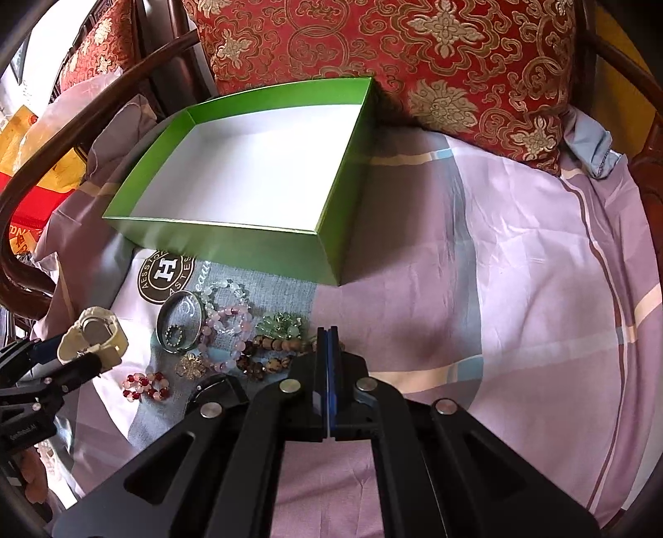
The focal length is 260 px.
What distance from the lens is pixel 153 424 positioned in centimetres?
15.3

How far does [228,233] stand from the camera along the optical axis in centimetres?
15.3

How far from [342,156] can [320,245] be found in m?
0.062

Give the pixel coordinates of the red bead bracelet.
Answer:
[146,386]

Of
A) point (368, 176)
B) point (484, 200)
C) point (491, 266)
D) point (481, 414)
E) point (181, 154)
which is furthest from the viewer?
point (181, 154)

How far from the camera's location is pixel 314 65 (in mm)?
198

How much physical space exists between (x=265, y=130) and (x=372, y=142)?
0.158m

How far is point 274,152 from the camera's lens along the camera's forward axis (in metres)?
0.280

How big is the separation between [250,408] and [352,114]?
28.5 cm

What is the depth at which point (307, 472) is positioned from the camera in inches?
4.94

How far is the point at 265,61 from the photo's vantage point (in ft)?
0.667

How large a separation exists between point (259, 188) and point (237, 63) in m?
0.165

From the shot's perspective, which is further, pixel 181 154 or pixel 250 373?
pixel 181 154

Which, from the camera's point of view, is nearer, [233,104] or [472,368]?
[472,368]

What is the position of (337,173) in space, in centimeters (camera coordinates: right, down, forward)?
(0.6, -5.8, 14.5)

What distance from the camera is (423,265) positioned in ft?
0.579

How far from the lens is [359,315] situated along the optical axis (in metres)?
0.175

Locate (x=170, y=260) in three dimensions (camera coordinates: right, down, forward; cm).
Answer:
(-17.1, -1.0, 23.8)
